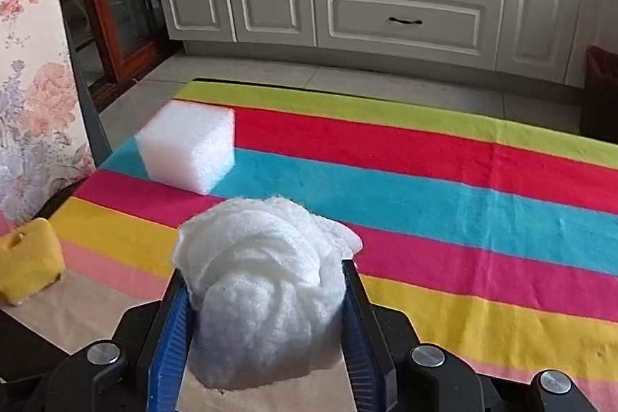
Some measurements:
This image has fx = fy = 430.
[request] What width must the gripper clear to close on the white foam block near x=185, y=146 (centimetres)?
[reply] 8.6 centimetres
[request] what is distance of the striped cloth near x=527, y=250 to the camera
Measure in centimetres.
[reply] 26.8 centimetres
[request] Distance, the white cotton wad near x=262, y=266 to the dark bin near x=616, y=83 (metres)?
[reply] 1.496 metres
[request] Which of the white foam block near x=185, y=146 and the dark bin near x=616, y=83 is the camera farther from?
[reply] The dark bin
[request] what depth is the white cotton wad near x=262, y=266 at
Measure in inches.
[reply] 4.0 inches
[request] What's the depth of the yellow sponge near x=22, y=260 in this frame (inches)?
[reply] 11.3 inches
